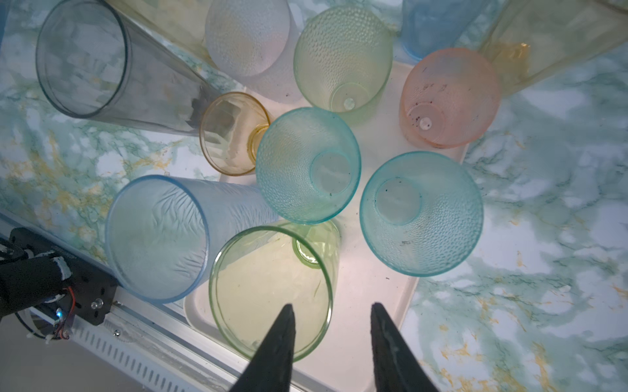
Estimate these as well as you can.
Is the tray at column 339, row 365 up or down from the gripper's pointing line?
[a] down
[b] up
a

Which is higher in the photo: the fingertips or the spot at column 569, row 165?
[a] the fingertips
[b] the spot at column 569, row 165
b

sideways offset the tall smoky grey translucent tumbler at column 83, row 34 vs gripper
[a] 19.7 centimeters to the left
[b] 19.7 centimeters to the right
a

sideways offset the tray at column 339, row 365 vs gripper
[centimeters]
1.1 centimeters to the right

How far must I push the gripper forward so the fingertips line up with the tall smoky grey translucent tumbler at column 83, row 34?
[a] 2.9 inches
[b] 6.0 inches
b

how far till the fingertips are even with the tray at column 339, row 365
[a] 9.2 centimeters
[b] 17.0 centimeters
a

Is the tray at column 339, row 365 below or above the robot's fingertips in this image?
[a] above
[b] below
b

